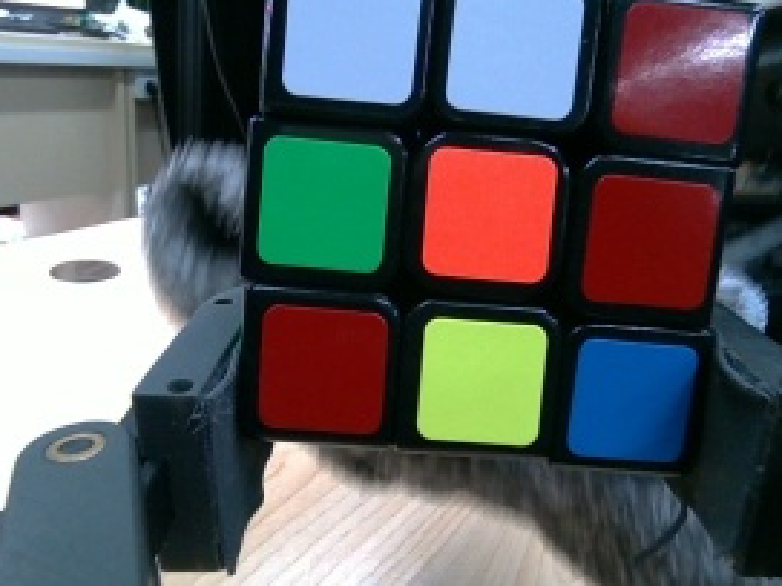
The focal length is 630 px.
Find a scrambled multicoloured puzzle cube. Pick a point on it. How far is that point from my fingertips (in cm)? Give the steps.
Where the fingertips would meet: pixel (445, 329), depth ≈ 11.2 cm
Scrambled multicoloured puzzle cube: pixel (495, 139), depth ≈ 7.7 cm
Ahead = object depth - fingertip depth = 7.7 - 11.2 = -3.5 cm
Right of the fingertips ≈ 0.3 cm
Down from the fingertips ≈ -2.4 cm
Total distance = sqrt(ahead^2 + right^2 + down^2) = sqrt((-3.5)^2 + 0.3^2 + (-2.4)^2) = 4.3 cm
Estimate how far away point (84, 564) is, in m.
0.053
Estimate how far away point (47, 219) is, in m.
1.940
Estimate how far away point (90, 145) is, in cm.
175.9
